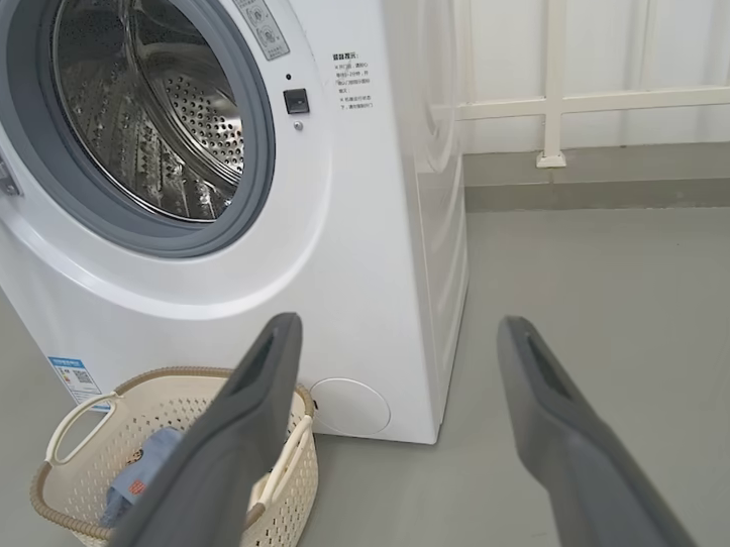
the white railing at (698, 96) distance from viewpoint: 100.3 cm
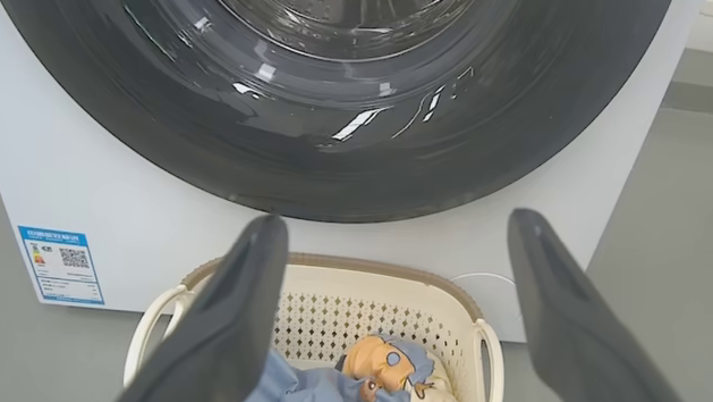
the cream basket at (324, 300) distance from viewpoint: 58.6 cm
